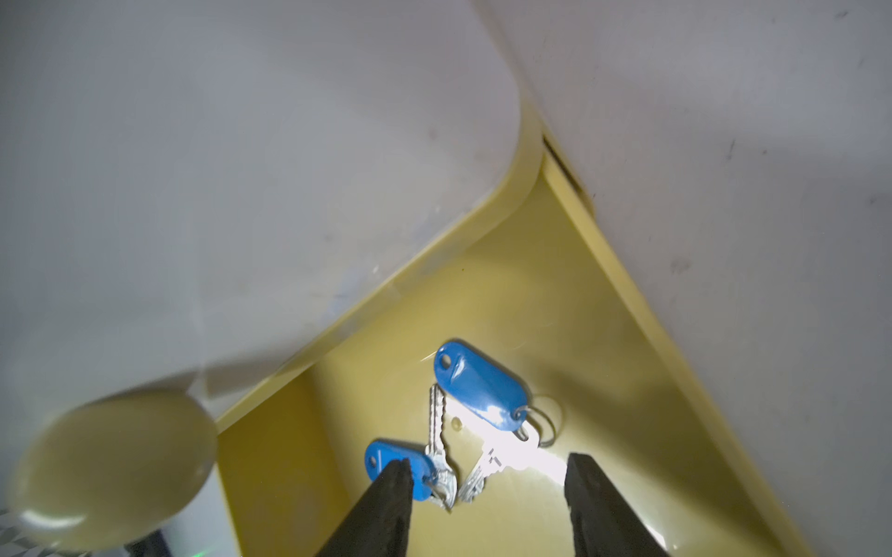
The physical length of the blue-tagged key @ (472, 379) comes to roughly 2 inches.
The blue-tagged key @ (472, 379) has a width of 1 inch.
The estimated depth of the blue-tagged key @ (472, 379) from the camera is 6 inches.
